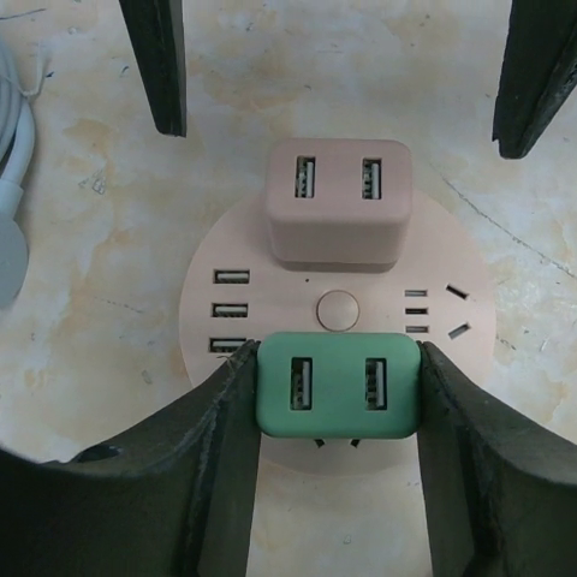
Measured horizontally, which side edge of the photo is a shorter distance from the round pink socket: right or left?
right

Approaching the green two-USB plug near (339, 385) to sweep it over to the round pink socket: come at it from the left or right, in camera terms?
left

